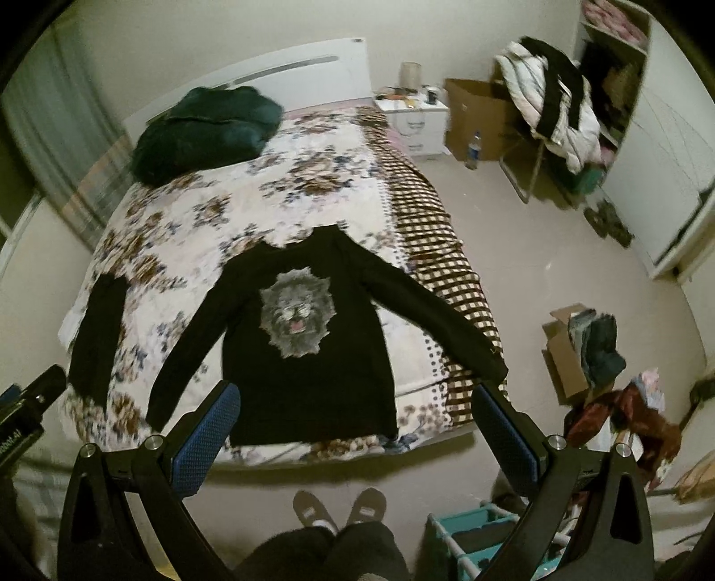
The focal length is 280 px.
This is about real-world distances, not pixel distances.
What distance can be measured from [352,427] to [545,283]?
1283 millimetres

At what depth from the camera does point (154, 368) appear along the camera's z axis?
0.660 meters

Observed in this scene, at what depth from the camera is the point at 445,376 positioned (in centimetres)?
61.0

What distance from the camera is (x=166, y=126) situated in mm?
1009

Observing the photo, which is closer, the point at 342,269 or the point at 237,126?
the point at 342,269

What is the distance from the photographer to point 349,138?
1.150 meters

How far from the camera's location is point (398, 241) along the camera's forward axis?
0.777 m

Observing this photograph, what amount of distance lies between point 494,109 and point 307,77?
1.234 metres

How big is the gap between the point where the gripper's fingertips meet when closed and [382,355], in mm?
508

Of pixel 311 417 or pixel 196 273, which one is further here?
pixel 196 273

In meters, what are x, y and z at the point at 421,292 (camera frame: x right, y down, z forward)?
(0.167, -0.027, 0.684)

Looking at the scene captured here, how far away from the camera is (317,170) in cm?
102.4

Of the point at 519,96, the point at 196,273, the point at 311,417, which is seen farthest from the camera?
the point at 519,96

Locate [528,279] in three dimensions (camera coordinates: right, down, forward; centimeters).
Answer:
(91.4, -12.3, 125.2)

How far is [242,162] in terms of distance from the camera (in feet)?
3.766

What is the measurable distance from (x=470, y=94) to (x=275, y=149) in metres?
1.259

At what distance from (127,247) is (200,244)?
0.498 m

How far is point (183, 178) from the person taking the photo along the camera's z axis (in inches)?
44.82

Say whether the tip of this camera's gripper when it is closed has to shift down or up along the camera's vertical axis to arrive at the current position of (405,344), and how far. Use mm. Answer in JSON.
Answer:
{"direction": "down", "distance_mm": 62}

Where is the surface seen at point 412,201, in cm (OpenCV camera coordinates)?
(19.0, -33.9, 86.1)

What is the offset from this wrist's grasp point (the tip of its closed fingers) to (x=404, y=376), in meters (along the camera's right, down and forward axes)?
(0.111, 0.131, 0.484)

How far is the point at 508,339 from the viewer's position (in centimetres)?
111.5

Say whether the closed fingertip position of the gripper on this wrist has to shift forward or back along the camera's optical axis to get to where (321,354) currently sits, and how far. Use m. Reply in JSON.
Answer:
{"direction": "forward", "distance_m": 0.514}

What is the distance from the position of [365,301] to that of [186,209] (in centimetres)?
93.1

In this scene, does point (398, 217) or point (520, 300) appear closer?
point (398, 217)

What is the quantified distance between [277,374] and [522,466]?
2.053ft

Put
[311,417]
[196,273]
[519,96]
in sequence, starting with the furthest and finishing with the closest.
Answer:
1. [519,96]
2. [196,273]
3. [311,417]
